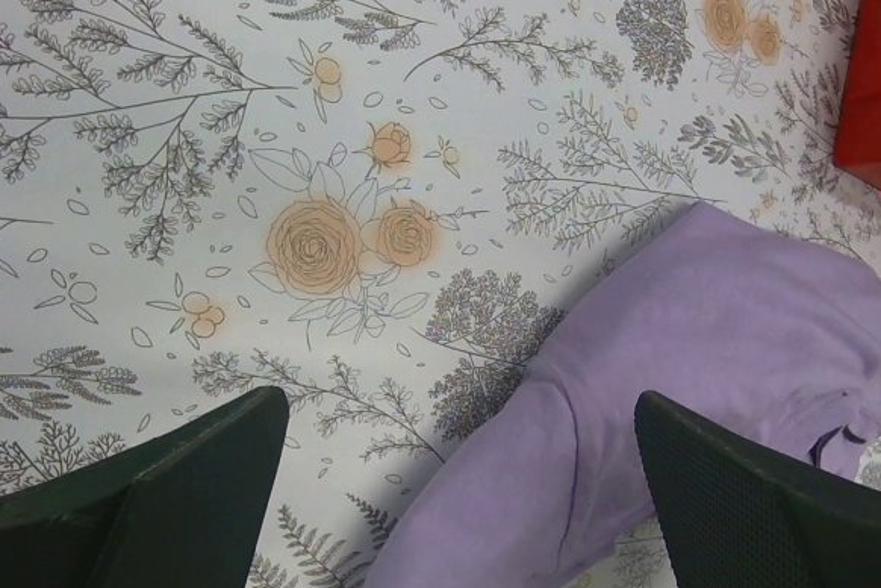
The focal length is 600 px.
What side-to-side motion aligns the claw with the purple t-shirt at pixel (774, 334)?
=> 6.9 inches right.
How far does the hand need to go straight ahead to be even with the purple t-shirt?
=> Roughly 5.1 inches.
